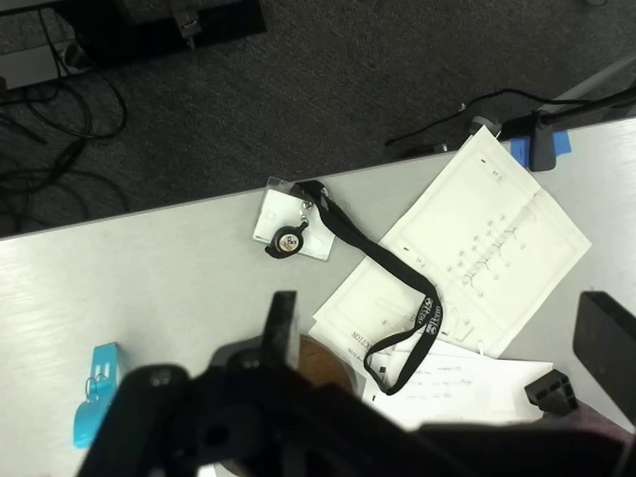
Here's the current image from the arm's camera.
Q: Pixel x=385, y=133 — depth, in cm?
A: approx. 130.6 centimeters
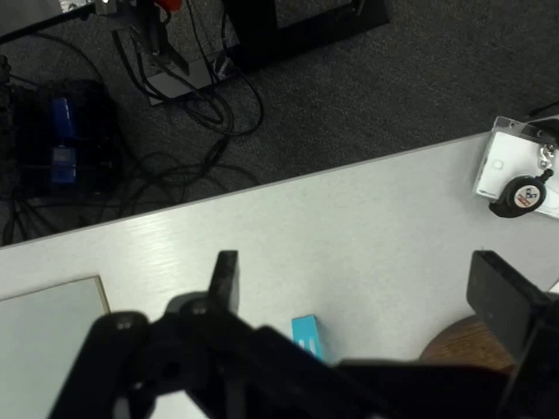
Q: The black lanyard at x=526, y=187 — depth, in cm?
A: approx. 35.0 centimeters
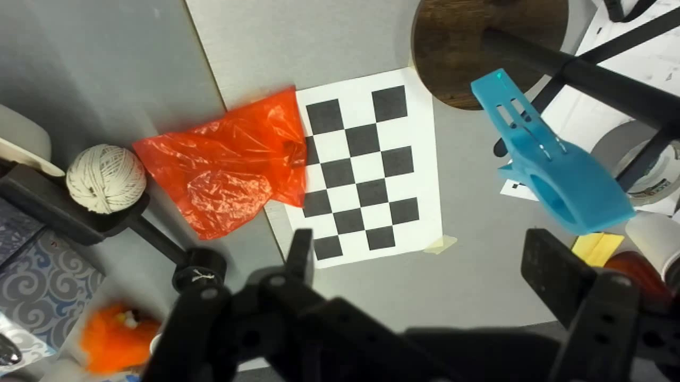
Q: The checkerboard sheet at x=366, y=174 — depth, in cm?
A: approx. 52.2 centimeters
